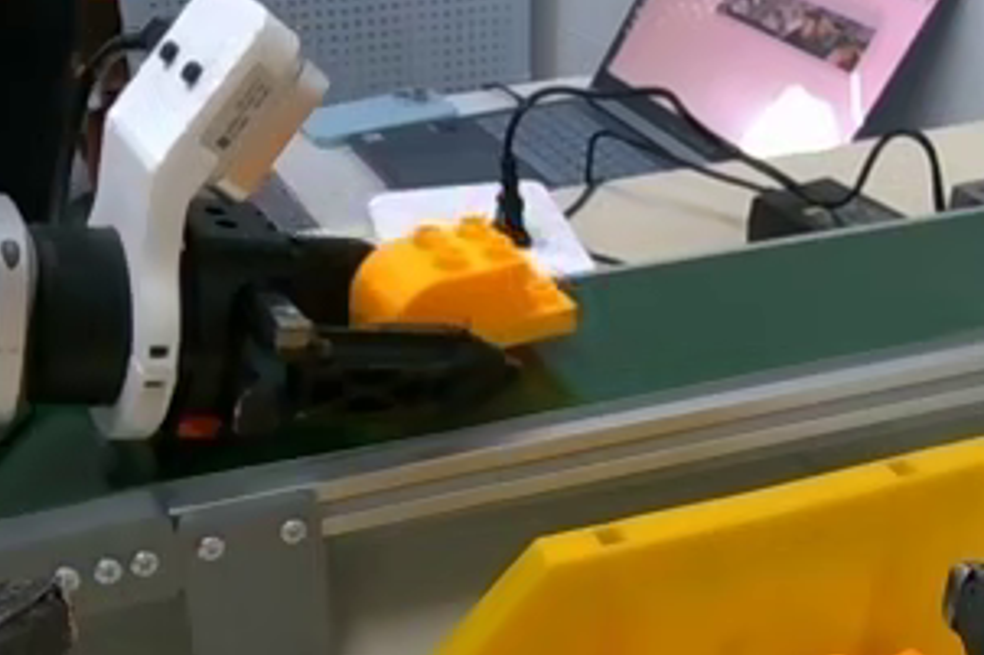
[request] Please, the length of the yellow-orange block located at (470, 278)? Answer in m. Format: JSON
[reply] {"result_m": 0.061}
